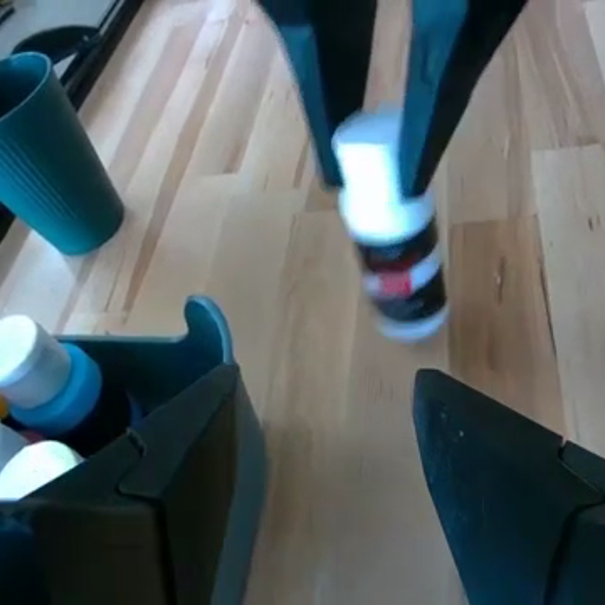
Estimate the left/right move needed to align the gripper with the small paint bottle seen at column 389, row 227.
right 2.8 cm
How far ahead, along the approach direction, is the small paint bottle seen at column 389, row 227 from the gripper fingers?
around 9.6 cm
